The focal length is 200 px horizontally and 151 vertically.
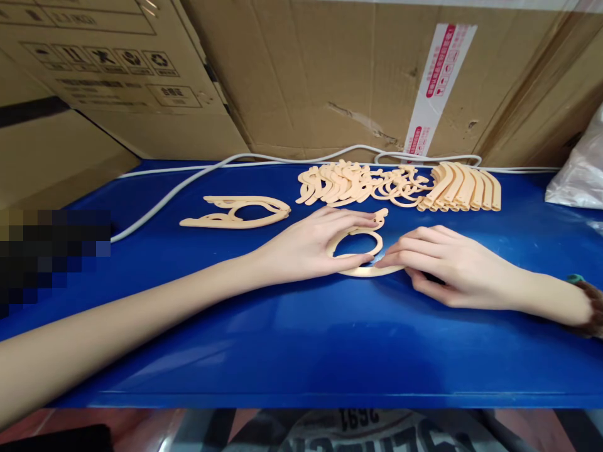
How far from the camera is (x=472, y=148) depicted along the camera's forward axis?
0.953 feet

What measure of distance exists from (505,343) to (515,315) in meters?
0.035

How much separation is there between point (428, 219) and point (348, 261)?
5.87 inches

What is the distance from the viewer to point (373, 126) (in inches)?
12.13

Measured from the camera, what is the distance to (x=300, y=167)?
378 mm

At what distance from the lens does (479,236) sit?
0.682ft

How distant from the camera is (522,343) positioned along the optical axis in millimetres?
130

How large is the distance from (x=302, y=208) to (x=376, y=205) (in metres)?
0.108

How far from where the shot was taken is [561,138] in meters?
0.221

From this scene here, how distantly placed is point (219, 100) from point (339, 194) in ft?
0.766

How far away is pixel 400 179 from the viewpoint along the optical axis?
0.295m

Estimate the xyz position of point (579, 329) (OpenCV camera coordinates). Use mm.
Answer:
(208, 107, 104)

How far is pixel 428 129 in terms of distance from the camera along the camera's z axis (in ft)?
0.938

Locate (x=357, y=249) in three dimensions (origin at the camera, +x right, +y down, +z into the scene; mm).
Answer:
(67, 38, 236)

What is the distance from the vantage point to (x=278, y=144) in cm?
39.2

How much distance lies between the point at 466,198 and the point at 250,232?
0.296 meters

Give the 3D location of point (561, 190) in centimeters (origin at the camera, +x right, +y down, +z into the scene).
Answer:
(40.5, -7.4, 22.0)
